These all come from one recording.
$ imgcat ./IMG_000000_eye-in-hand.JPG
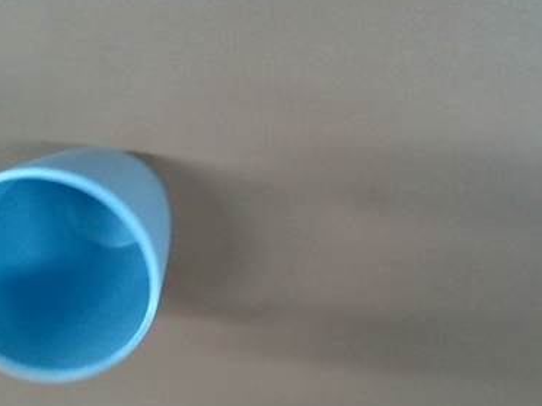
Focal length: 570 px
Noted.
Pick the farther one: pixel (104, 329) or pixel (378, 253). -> pixel (378, 253)
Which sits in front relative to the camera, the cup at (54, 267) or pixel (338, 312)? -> the cup at (54, 267)
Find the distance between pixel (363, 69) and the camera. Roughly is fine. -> 276 millimeters
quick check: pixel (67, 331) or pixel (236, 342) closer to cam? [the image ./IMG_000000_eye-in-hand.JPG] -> pixel (67, 331)
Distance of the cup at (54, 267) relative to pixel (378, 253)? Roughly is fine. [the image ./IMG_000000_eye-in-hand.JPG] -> 164 millimeters
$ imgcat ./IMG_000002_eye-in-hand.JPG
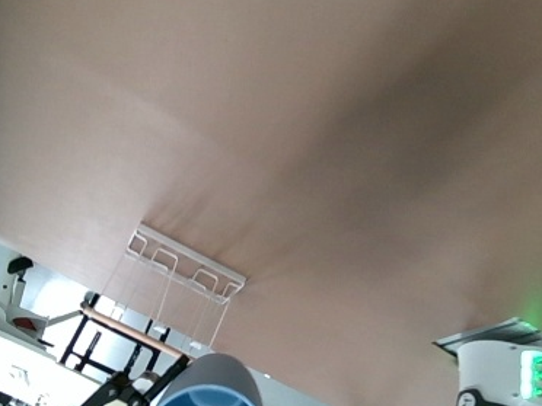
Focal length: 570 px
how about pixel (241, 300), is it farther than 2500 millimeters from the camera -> no
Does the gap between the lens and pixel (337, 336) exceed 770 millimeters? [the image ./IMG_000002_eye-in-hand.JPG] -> yes
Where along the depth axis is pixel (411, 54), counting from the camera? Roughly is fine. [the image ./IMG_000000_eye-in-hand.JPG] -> 275 millimeters
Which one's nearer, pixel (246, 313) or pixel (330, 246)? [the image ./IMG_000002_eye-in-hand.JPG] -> pixel (330, 246)
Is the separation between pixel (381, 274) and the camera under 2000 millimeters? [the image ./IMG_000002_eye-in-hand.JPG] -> yes
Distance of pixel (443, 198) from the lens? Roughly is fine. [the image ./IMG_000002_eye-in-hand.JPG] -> 729 millimeters
